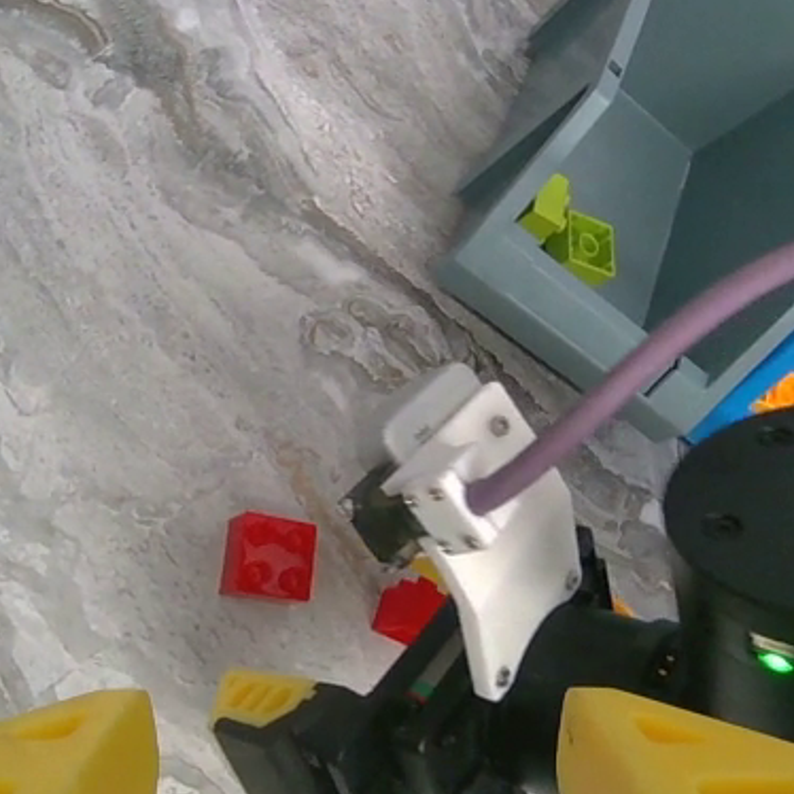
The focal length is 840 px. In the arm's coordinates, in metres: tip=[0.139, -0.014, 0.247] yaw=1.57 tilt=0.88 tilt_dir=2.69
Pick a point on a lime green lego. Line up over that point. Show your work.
Lime green lego: at (550, 219)
Where the gripper would land: (43, 706)
Gap right in the picture ~ 0.217 m
Gap up in the picture ~ 0.238 m
Picture right, in the arm's axes = (cos(yaw), sin(yaw)) = (cos(1.57), sin(1.57)) = (0.001, 1.000)
Picture up, in the arm's axes = (-sin(yaw), cos(yaw)) = (-1.000, 0.001)
Move = gap right * picture right + gap up * picture up = 0.217 * (0.001, 1.000) + 0.238 * (-1.000, 0.001) = (-0.238, 0.217) m
New position = tip + move = (0.139, -0.014) + (-0.238, 0.217) = (-0.099, 0.203) m
Distance to move = sqrt((-0.238)**2 + 0.217**2) = 0.322 m
Lined up before the move (within 0.02 m)? 0.322 >= 0.02, so no
